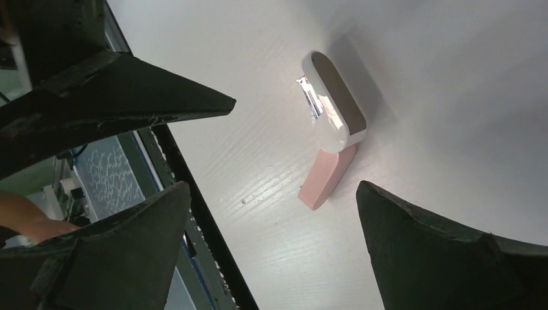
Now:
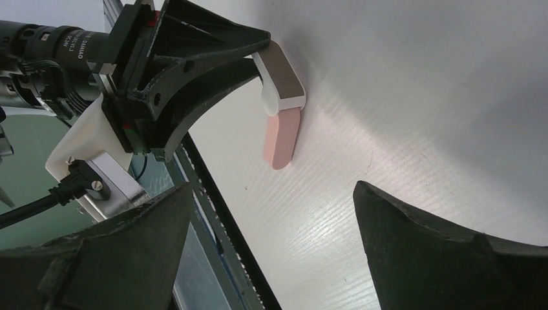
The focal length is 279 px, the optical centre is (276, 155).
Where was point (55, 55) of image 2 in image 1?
moved
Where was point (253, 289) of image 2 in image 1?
[232, 299]
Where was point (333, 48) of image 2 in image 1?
[427, 86]
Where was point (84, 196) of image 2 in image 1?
moved
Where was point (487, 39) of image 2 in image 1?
out of view
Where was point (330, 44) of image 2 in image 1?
[423, 80]
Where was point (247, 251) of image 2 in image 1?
[230, 260]
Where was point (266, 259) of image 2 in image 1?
[258, 277]
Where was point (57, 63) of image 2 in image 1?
moved
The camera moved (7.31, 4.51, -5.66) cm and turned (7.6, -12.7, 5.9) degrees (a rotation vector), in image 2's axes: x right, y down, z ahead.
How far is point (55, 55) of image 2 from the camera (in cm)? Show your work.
In image 1: it moved, so can't triangulate
Depth by eye ~ 17.3 cm
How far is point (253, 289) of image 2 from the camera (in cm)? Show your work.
In image 1: (232, 299)
Lens distortion: small
Without the rotation = (232, 299) rotated by (-7.6, 12.7, -5.9) degrees = (311, 350)
Shift in y = 350 - 289 = 61 px
Pixels from centre = 350 - 155 = 195 px
Depth = (focal length * move down - pixels from centre * move ahead) / shift = (279 * 4.51 - 195 * (-5.66)) / 61 = (1258.29 - (-1103.7)) / 61 = 2361.99 / 61 = 38.7 cm
